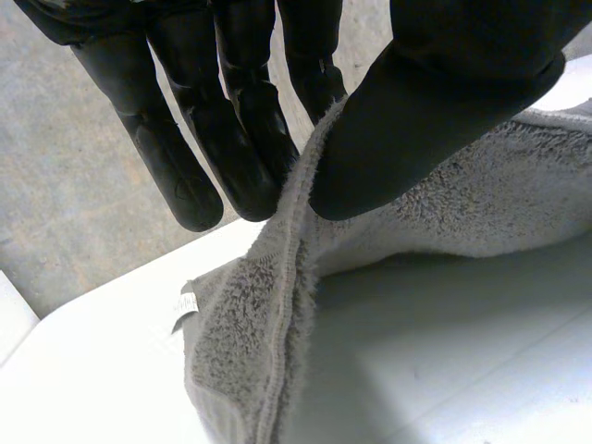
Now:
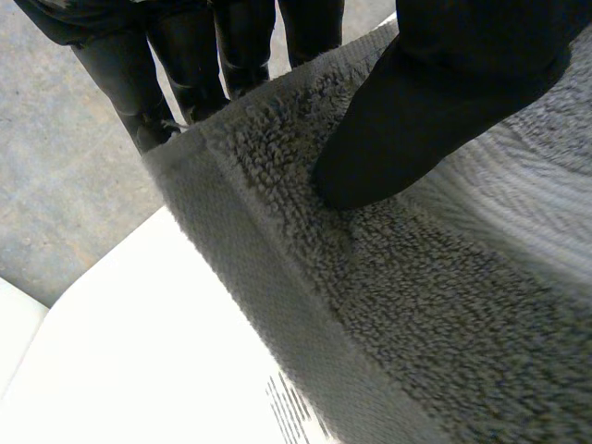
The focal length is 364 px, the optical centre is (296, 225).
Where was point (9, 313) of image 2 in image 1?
[10, 315]
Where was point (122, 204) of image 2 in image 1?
[128, 248]
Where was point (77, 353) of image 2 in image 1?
[61, 360]
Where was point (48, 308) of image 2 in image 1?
[39, 319]
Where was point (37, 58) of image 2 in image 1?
[103, 130]
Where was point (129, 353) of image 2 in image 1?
[105, 367]
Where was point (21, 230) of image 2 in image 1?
[42, 250]
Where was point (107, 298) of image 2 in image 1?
[96, 322]
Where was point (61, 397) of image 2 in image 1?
[41, 391]
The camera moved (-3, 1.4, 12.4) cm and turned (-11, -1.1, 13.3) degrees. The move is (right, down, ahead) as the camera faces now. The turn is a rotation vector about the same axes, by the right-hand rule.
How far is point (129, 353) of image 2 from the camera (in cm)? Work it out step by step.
Same point in image 1: (105, 367)
Lens distortion: small
With the camera's turn undone = (105, 367) rotated by (11, 1.1, -13.3) degrees = (153, 327)
Disparity in y = 327 - 353 = -26 px
Pixels from centre = 327 - 225 = 102 px
Depth = (focal length * move down - pixels from centre * move ahead) / disparity = (364 * 1.4 - 102 * 12.4) / (-26) = (509.6 - 1264.8) / (-26) = -755.2 / (-26) = 29.0 cm
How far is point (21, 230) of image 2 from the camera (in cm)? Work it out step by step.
Same point in image 1: (42, 250)
Lens distortion: small
With the camera's turn undone = (42, 250) rotated by (11, 1.1, -13.3) degrees = (59, 237)
Disparity in x = 59 - 21 = 38 px
Pixels from centre = 59 - 296 = -237 px
Depth = (focal length * move right - pixels from centre * move ahead) / disparity = (364 * (-3) - (-237) * 12.4) / 38 = (-1092 - (-2938.8)) / 38 = 1846.8 / 38 = 48.6 cm
